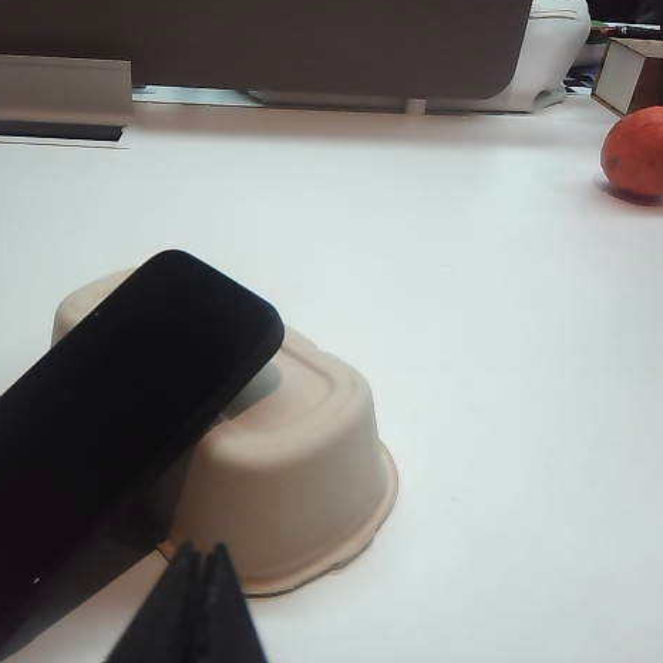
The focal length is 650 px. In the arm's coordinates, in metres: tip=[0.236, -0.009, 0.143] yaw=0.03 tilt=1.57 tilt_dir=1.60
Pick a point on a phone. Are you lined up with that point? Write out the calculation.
Phone: pixel (81, 450)
Going straight down, the gripper lands: below the picture
Error right in the picture ≈ -0.055 m
Error up in the picture ≈ 0.112 m
Picture right, in the arm's axes = (cos(yaw), sin(yaw)) = (cos(0.03), sin(0.03)) = (1.000, 0.030)
Picture up, in the arm's axes = (-sin(yaw), cos(yaw)) = (-0.030, 1.000)
Move = error right * picture right + error up * picture up = -0.055 * (1.000, 0.030) + 0.112 * (-0.030, 1.000) = (-0.058, 0.110) m
Target = tip + move = (0.236, -0.009) + (-0.058, 0.110) = (0.178, 0.101) m
Distance to move = sqrt((-0.058)^2 + 0.110^2) = 0.124 m
Lined up (within 0.02 m)? 0.124 >= 0.02, so no
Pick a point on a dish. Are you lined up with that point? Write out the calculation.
Dish: pixel (300, 478)
Going straight down, the gripper lands: below the picture
Error right in the picture ≈ 0.025 m
Error up in the picture ≈ 0.106 m
Picture right, in the arm's axes = (cos(yaw), sin(yaw)) = (cos(0.03), sin(0.03)) = (1.000, 0.030)
Picture up, in the arm's axes = (-sin(yaw), cos(yaw)) = (-0.030, 1.000)
Move = error right * picture right + error up * picture up = 0.025 * (1.000, 0.030) + 0.106 * (-0.030, 1.000) = (0.022, 0.107) m
Target = tip + move = (0.236, -0.009) + (0.022, 0.107) = (0.258, 0.098) m
Distance to move = sqrt(0.022^2 + 0.107^2) = 0.109 m
Lined up (within 0.02 m)? 0.109 >= 0.02, so no
